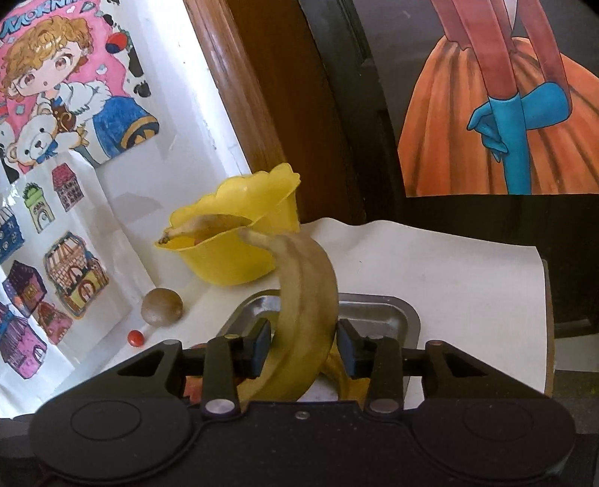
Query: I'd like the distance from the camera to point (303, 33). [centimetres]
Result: Looks like 42.1 cm.
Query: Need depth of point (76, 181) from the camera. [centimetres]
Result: Looks like 28.4 cm.
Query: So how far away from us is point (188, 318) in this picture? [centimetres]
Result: About 36.2 cm from the camera.
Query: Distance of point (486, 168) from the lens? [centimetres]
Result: Somewhere near 48.2 cm.
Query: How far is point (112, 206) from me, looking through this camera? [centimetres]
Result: It's roughly 33.7 cm from the lens.
